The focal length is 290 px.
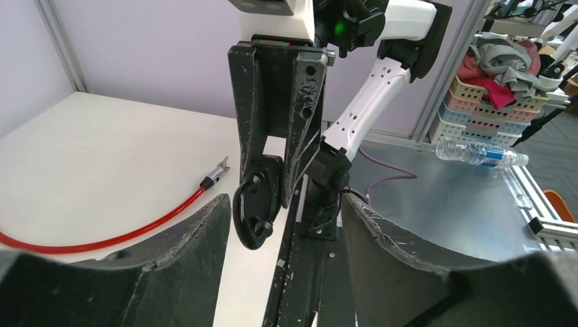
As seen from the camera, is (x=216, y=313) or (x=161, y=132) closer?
(x=216, y=313)

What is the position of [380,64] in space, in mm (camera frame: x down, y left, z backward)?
(-178, -160, -521)

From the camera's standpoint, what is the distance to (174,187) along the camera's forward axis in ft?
2.037

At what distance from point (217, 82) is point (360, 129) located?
0.486 meters

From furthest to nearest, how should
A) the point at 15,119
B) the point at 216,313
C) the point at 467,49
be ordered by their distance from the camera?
the point at 15,119 → the point at 467,49 → the point at 216,313

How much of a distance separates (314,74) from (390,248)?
161mm

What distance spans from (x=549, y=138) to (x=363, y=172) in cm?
262.7

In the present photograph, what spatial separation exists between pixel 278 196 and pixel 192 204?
0.407m

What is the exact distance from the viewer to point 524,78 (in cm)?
63.5

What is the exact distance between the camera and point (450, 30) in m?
0.646

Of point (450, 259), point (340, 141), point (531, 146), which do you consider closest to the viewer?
point (450, 259)

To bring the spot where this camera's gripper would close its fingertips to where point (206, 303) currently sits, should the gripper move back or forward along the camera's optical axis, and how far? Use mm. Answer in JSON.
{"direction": "back", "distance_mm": 45}

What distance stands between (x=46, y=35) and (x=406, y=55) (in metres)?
0.897

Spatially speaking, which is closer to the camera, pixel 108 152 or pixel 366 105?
pixel 366 105

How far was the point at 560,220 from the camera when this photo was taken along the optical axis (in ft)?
2.036

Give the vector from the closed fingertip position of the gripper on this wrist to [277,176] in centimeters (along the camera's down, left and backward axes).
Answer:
(-0.8, 0.8, -8.3)

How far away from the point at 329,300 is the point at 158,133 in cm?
57.4

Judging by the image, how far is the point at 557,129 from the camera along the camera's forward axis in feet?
8.383

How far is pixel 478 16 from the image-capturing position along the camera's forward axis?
611 mm

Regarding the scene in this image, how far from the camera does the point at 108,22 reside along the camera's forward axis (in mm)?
759

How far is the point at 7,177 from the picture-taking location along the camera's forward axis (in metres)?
0.598

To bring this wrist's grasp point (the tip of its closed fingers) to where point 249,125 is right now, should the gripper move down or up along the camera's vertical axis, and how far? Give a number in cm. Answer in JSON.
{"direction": "up", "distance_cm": 4.9}

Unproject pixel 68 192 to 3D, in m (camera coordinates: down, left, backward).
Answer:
(0.057, 0.447, -0.583)

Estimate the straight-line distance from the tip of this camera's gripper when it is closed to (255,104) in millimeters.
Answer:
112

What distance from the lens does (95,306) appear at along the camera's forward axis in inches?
1.97

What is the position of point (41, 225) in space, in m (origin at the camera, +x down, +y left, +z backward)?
(0.110, 0.450, -0.524)
